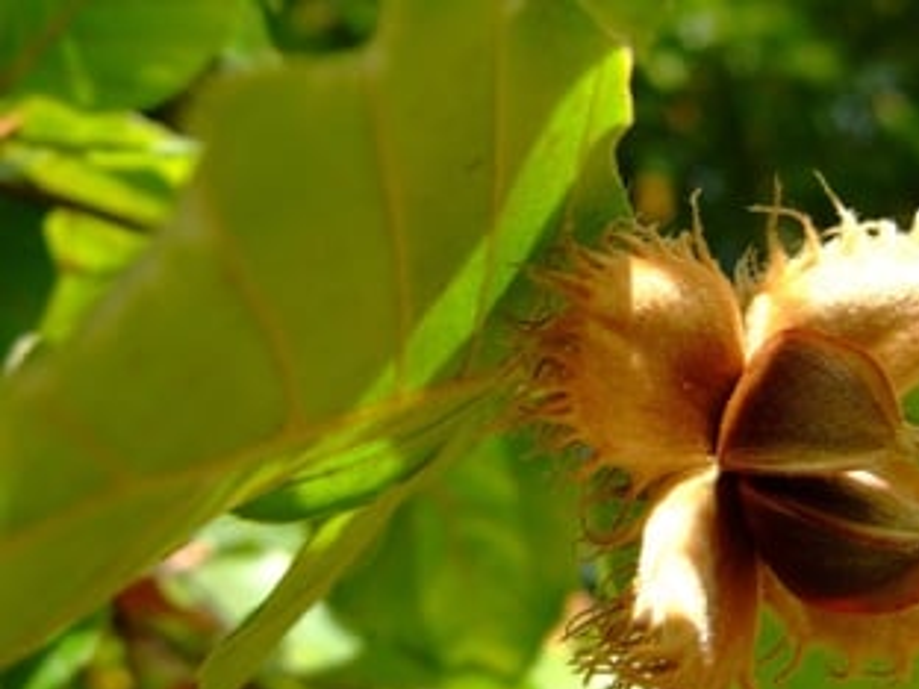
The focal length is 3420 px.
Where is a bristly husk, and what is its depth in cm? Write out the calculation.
Location: (640, 351)
Edge pixels: (634, 484), (646, 228)
Span in pixels = √((646 - 634)² + (484 - 228)²) = 256 px
Physical span ≈ 1.5 cm
Distance = focal length × physical span / span in pixels = 3420 × 1.5 / 256 = 20.0 cm
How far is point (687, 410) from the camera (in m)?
0.199
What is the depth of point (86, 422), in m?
0.169
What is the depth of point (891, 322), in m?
0.203
